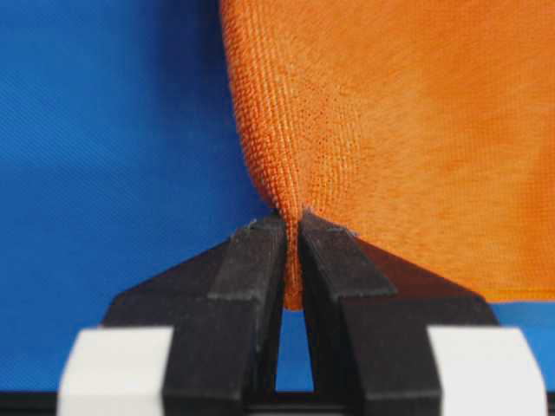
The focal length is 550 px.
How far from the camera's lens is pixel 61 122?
0.211 meters

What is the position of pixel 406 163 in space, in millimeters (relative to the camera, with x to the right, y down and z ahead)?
(50, -15, 197)

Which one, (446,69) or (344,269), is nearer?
(344,269)

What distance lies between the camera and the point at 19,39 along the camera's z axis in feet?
0.685

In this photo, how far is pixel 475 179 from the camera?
199 millimetres

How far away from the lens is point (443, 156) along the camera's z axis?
19.9 centimetres

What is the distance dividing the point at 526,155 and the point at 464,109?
0.028 meters

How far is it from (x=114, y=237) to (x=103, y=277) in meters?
0.016

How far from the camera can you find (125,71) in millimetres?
210

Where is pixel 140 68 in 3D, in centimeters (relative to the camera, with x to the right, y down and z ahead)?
(-4.9, -5.2, 21.0)

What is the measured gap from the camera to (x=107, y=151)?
8.34 inches

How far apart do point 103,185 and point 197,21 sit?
0.072 meters

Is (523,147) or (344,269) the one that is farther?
(523,147)

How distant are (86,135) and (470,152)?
14.3cm

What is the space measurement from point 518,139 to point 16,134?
0.187 metres

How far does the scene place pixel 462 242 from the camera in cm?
19.9

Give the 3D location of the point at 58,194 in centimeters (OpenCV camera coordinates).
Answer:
(-8.0, -0.4, 21.2)

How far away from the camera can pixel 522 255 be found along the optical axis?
200 millimetres

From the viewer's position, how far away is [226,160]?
8.40 inches
